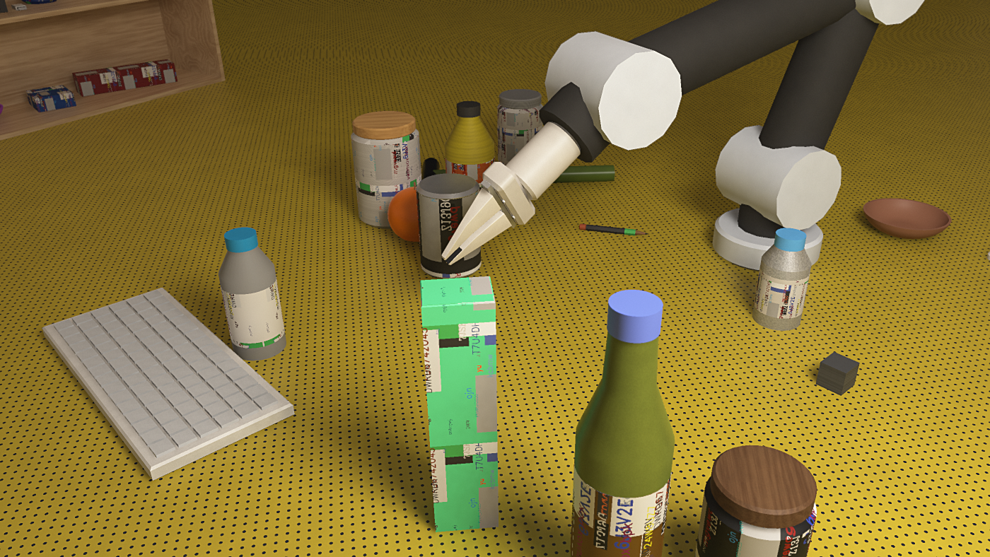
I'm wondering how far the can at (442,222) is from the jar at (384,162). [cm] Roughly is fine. 17
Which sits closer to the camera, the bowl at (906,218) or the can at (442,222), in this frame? can
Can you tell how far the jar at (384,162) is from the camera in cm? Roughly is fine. 105
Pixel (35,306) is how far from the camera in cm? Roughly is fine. 92
